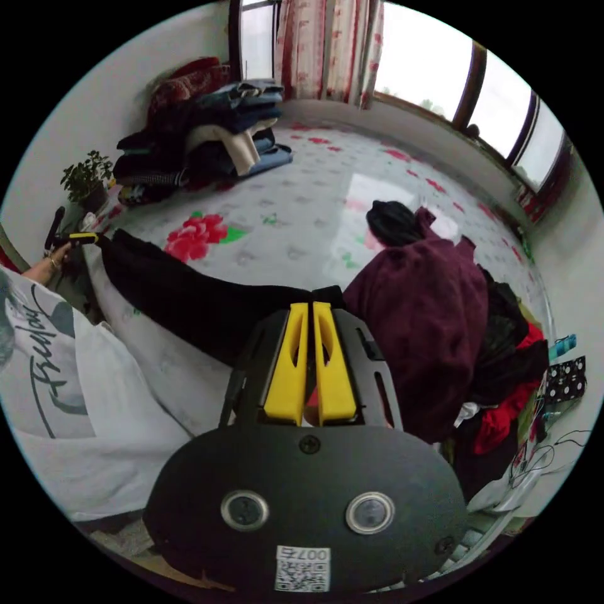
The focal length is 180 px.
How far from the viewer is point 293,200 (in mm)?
570

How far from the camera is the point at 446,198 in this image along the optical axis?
0.748 m

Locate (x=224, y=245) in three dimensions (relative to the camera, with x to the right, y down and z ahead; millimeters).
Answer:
(-234, -182, 468)

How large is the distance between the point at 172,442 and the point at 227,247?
1.712 ft

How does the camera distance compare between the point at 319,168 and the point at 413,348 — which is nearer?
the point at 413,348

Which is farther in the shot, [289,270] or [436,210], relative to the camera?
[436,210]

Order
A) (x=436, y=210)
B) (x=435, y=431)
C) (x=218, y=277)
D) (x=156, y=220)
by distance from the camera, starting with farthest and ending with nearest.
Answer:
1. (x=436, y=210)
2. (x=156, y=220)
3. (x=218, y=277)
4. (x=435, y=431)

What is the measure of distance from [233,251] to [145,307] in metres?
0.294

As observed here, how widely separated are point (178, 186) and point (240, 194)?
37.9 centimetres

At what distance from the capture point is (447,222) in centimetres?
63.2

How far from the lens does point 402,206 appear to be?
1.839ft

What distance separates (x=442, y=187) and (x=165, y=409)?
5.645ft

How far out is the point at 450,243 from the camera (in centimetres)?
49.4

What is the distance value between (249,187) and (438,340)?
0.813 metres

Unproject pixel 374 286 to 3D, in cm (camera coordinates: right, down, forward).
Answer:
(16.5, -5.1, 39.5)

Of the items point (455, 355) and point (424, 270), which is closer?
point (455, 355)

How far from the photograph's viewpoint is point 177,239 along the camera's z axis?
48.0cm

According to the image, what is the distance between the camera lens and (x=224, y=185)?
613 mm

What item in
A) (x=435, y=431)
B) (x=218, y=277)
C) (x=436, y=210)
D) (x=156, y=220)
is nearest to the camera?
(x=435, y=431)

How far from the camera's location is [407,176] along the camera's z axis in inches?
30.59

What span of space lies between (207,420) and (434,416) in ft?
1.540

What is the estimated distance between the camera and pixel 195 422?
288mm

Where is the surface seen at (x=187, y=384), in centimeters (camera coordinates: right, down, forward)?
(-25.5, 16.5, 31.8)
